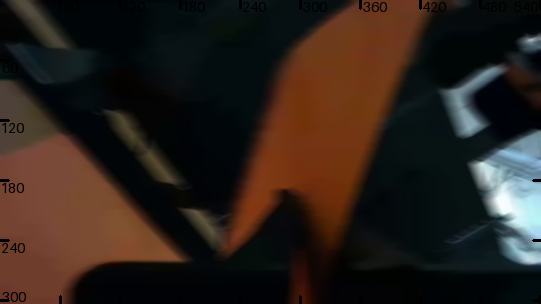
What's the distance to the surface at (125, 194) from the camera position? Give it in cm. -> Depth: 39.3 cm.
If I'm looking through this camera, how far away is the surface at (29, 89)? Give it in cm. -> 33.1 cm, roughly.
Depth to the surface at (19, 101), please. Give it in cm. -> Estimated at 31.1 cm.
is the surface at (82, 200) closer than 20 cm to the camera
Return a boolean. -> False
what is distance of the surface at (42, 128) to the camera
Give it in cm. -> Around 32.0 cm.
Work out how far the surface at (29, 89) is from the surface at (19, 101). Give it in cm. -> roughly 2.9 cm
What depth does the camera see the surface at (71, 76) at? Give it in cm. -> Maybe 35.4 cm.
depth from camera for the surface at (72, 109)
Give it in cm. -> Estimated at 35.4 cm.
